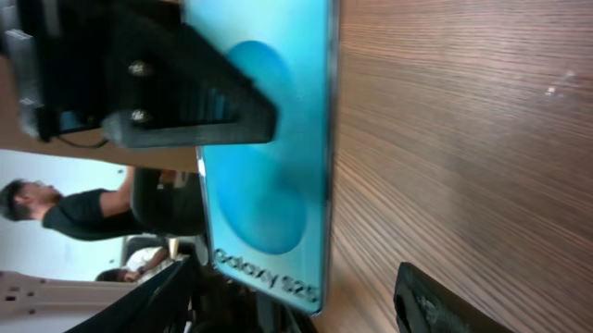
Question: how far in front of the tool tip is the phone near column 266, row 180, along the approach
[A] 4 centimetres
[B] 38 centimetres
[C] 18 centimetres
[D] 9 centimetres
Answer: A

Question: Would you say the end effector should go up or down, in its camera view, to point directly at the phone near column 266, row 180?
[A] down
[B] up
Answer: B

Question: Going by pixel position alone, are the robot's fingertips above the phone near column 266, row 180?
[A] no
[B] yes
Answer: A

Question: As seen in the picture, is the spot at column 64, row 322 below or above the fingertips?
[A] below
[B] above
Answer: A

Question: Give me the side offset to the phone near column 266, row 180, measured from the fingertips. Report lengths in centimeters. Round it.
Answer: 1 centimetre to the left.

